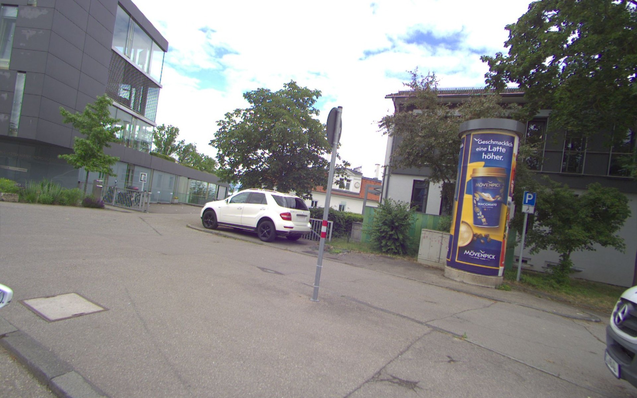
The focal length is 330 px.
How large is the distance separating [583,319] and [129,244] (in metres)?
9.64

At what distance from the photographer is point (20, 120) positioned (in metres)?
16.3

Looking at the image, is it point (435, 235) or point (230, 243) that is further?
point (435, 235)

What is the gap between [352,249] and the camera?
12.4 m

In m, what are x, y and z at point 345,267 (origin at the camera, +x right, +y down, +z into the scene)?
(0.68, 1.55, 8.77)

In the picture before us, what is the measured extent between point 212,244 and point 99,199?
10157 millimetres

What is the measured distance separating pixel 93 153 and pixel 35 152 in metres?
7.03

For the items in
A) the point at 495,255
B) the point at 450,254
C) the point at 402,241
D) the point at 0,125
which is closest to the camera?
the point at 495,255

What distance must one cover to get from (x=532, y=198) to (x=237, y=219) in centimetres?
1007

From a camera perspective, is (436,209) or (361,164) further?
(361,164)

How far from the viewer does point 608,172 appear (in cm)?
1370

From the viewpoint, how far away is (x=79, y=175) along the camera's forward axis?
19781mm

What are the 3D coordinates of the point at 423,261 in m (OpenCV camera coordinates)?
(3.63, 1.82, 11.47)

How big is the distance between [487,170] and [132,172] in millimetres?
25691

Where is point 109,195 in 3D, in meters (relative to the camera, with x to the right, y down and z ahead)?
(-12.06, -0.70, 18.75)

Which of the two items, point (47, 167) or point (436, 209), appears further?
point (47, 167)

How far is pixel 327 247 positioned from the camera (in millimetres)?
11615

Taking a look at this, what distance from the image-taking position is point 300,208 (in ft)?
40.0

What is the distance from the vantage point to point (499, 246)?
833 cm

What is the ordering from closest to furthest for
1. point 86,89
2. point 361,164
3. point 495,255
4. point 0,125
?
point 495,255 < point 0,125 < point 86,89 < point 361,164

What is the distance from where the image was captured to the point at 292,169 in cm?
1633

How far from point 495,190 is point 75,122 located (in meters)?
17.8

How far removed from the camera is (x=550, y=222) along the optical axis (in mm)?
10802
